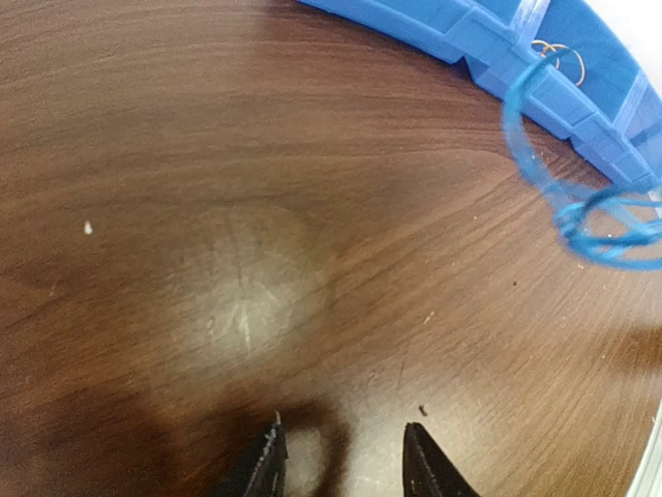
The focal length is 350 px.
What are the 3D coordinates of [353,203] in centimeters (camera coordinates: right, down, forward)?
(0.6, -2.3, 14.1)

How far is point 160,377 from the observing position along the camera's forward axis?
0.292 feet

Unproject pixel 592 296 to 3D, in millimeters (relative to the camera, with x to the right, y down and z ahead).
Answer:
(185, 28, 209)

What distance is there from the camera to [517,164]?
0.219 m

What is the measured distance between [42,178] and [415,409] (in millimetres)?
160

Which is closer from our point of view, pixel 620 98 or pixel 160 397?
pixel 160 397

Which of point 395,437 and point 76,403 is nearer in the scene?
point 76,403

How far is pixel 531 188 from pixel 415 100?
0.102 metres

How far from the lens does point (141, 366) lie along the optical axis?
0.088 m

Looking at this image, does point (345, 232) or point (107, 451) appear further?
point (345, 232)

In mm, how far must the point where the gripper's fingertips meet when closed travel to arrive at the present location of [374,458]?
24

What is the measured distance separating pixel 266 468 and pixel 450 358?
0.296 ft

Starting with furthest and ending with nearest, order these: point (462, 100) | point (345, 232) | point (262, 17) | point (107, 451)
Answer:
point (462, 100) → point (262, 17) → point (345, 232) → point (107, 451)

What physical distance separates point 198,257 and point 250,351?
3.5 centimetres

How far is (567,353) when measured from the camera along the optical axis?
0.173 meters

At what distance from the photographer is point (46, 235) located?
8.5 centimetres

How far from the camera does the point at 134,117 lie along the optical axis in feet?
0.370

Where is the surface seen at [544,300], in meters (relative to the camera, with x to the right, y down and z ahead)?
(0.119, 0.024, 0.177)

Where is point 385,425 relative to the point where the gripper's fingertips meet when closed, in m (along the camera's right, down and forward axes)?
(0.015, 0.006, 0.020)

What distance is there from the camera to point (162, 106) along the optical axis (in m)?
0.120

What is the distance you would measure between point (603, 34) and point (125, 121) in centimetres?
41.0

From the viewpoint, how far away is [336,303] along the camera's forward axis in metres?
0.122

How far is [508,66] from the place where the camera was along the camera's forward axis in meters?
0.202

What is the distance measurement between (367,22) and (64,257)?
0.705ft

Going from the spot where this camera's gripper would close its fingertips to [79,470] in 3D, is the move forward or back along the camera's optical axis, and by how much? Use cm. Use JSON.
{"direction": "back", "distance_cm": 2.6}

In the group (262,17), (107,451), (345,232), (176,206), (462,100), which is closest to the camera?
(107,451)

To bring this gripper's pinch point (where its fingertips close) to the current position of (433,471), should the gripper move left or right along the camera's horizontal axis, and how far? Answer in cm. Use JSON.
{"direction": "right", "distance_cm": 2.0}
